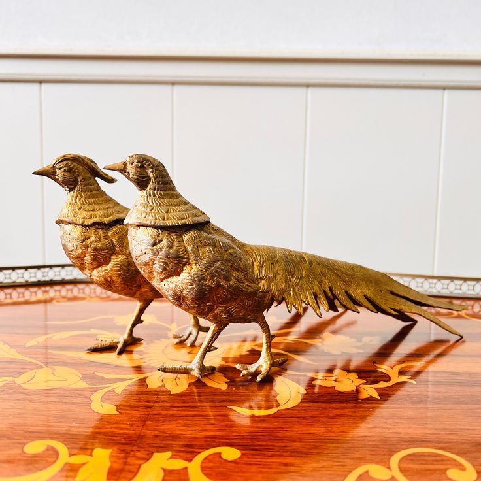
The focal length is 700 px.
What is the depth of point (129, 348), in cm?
60.7
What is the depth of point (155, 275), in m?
0.528
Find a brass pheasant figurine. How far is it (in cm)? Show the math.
Position in the image: (243, 269)
Endpoints: (125, 222), (460, 334)
Span in the image = sqrt((460 - 125)^2 + (334 - 222)^2) = 353 px
Actual span: about 27.0 cm
Depth = focal length * actual span / span in the image = 700 * 27.0 / 353 = 53.5 cm
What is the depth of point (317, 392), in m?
0.532
